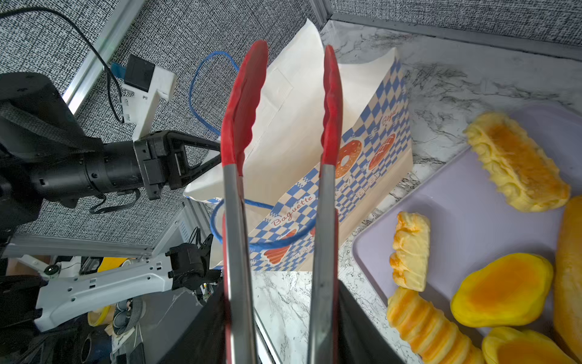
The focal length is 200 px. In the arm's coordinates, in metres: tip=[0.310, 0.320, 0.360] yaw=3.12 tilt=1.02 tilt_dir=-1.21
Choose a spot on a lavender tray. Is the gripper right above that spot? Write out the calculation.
Lavender tray: pixel (479, 230)
Where the gripper would land: (280, 291)
Error right in the picture ≈ 0.158 m
Error up in the picture ≈ 0.066 m
Picture right, in the arm's axes = (cos(yaw), sin(yaw)) = (cos(3.12), sin(3.12)) = (-1.000, 0.022)
Picture up, in the arm's axes = (-sin(yaw), cos(yaw)) = (-0.022, -1.000)
Move = error right · picture right + error up · picture up = 0.158 · (-1.000, 0.022) + 0.066 · (-0.022, -1.000) = (-0.159, -0.063) m
Target = tip + move = (0.310, 0.320) + (-0.159, -0.063) = (0.151, 0.257) m
Distance to move = √((-0.159)² + (-0.063)²) = 0.171 m
Lined up (within 0.02 m)? 0.171 ≥ 0.02, so no
